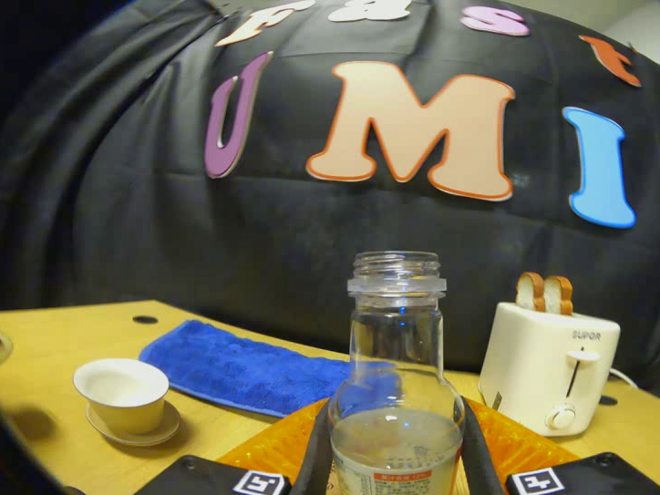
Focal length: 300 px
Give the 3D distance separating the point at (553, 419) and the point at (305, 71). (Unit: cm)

84.1 centimeters.

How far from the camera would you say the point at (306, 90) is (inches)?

22.2 inches.

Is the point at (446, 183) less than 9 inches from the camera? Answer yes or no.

No.

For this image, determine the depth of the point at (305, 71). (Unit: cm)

57.6 centimeters.

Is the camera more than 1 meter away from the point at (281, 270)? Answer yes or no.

No.

